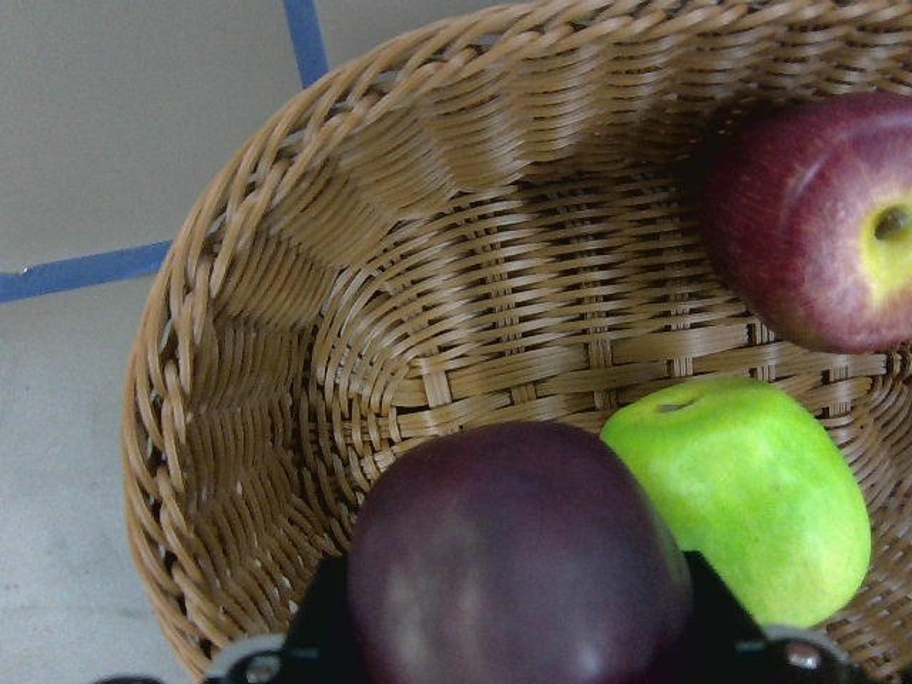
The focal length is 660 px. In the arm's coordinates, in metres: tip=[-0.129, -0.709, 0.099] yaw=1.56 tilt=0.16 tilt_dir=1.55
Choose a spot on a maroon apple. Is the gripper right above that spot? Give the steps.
Maroon apple: pixel (515, 556)
Where the gripper would land: (453, 477)
Gap right in the image ~ -0.006 m, after correcting for the viewing angle (in raw pixels, the point is right of the landing spot)
Gap up in the image ~ 0.022 m, after correcting for the viewing angle (in raw pixels, the point is below the landing spot)
Image right, in the arm's axes = (cos(yaw), sin(yaw)) = (cos(1.56), sin(1.56)) = (0.011, 1.000)
Image up, in the arm's axes = (-sin(yaw), cos(yaw)) = (-1.000, 0.011)
Move = gap right * image right + gap up * image up = -0.006 * (0.011, 1.000) + 0.022 * (-1.000, 0.011) = (-0.022, -0.006) m
Target = tip + move = (-0.129, -0.709) + (-0.022, -0.006) = (-0.151, -0.715) m
Length of the move = sqrt((-0.022)**2 + (-0.006)**2) = 0.023 m
Lined up (within 0.02 m)? 0.023 >= 0.02, so no
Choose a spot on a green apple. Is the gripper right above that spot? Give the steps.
Green apple: pixel (757, 499)
Where the gripper would land: (453, 477)
Gap right in the image ~ 0.077 m
Gap up in the image ~ 0.010 m, after correcting for the viewing angle (in raw pixels, the point is below the landing spot)
Image right, in the arm's axes = (cos(yaw), sin(yaw)) = (cos(1.56), sin(1.56)) = (0.011, 1.000)
Image up, in the arm's axes = (-sin(yaw), cos(yaw)) = (-1.000, 0.011)
Move = gap right * image right + gap up * image up = 0.077 * (0.011, 1.000) + 0.010 * (-1.000, 0.011) = (-0.009, 0.077) m
Target = tip + move = (-0.129, -0.709) + (-0.009, 0.077) = (-0.138, -0.632) m
Length of the move = sqrt((-0.009)**2 + 0.077**2) = 0.078 m
Lined up (within 0.02 m)? 0.078 >= 0.02, so no
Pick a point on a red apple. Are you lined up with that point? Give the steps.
Red apple: pixel (812, 228)
Where the gripper would land: (453, 477)
Gap right in the image ~ 0.097 m
Gap up in the image ~ 0.087 m
Image right, in the arm's axes = (cos(yaw), sin(yaw)) = (cos(1.56), sin(1.56)) = (0.011, 1.000)
Image up, in the arm's axes = (-sin(yaw), cos(yaw)) = (-1.000, 0.011)
Move = gap right * image right + gap up * image up = 0.097 * (0.011, 1.000) + 0.087 * (-1.000, 0.011) = (-0.086, 0.098) m
Target = tip + move = (-0.129, -0.709) + (-0.086, 0.098) = (-0.215, -0.611) m
Length of the move = sqrt((-0.086)**2 + 0.098**2) = 0.130 m
Lined up (within 0.02 m)? 0.130 >= 0.02, so no
